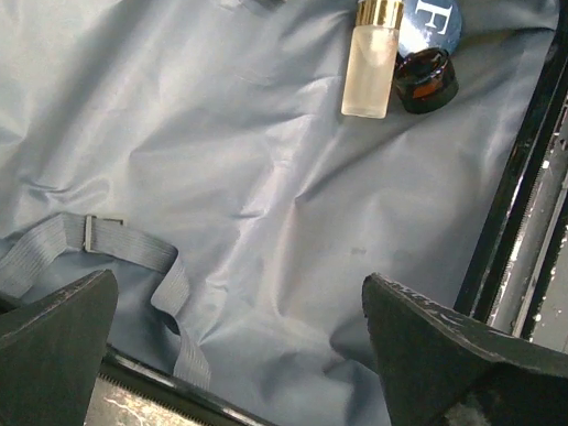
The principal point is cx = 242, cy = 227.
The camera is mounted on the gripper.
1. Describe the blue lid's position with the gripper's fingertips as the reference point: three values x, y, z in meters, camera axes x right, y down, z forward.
[0.163, -0.192, 0.210]
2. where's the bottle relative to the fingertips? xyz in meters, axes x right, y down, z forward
[0.107, -0.173, 0.186]
